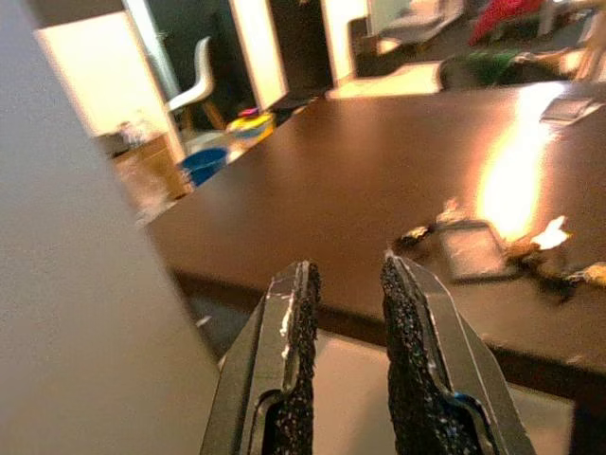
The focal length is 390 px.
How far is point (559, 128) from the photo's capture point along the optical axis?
0.576m

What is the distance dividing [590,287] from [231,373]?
32.4 cm

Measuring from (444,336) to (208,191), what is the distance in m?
0.731

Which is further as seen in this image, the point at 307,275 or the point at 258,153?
the point at 258,153

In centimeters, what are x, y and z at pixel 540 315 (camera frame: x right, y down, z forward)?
(17.3, 6.6, 28.7)

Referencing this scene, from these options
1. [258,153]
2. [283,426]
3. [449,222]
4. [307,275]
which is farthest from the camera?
[258,153]

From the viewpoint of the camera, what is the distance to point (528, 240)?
1.153 feet

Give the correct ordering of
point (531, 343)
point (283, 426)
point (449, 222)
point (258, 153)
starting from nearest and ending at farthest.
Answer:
point (283, 426) < point (531, 343) < point (449, 222) < point (258, 153)

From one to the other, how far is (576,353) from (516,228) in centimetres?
14.7

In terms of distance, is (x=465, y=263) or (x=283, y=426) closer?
(x=283, y=426)

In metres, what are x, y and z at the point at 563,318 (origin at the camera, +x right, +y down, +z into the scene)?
(0.185, 0.067, 0.280)

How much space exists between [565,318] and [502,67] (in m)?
0.872

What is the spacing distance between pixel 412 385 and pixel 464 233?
1.130 ft

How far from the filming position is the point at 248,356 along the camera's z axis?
0.074 meters

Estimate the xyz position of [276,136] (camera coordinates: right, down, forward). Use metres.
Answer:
(-0.072, -0.212, 0.913)

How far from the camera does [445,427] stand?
0.065 meters

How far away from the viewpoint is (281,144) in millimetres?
867

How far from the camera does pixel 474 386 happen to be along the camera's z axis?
0.218 feet

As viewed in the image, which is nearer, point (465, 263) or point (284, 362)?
point (284, 362)

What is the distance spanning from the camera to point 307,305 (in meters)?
0.090

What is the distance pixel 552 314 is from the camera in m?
0.285

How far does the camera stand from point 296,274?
0.098 meters
